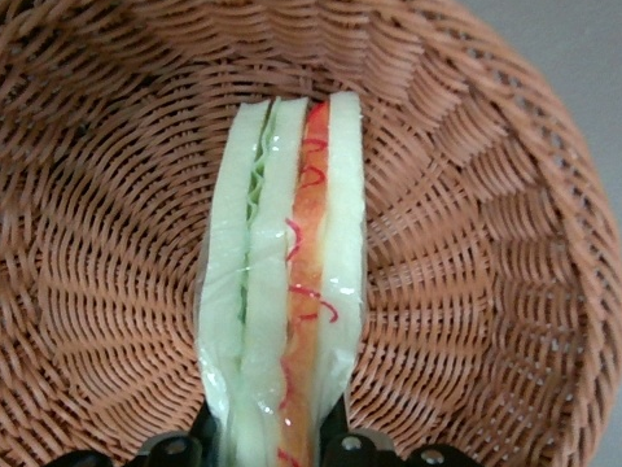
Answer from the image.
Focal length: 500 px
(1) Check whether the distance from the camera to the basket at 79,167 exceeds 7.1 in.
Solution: Yes.
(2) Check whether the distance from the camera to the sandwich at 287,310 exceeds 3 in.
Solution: Yes.
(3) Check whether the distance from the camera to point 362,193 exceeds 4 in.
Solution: Yes.
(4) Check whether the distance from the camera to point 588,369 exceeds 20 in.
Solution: No.
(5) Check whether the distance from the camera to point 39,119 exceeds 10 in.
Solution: No.
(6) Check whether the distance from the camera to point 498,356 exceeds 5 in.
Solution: Yes.
